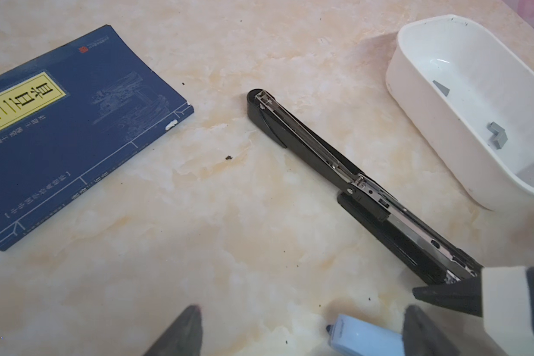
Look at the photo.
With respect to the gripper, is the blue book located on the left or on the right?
left
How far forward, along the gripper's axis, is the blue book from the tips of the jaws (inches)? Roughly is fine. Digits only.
7
